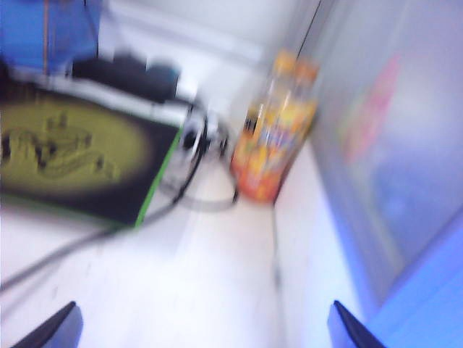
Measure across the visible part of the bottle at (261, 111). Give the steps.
True size ≈ 20.7 cm
Endpoints: (231, 166), (293, 55)
Size in the image = √((293 - 231)² + (166 - 55)²) = 127 px
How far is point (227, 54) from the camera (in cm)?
69.5
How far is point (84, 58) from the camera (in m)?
0.547
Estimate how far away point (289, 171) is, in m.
0.500
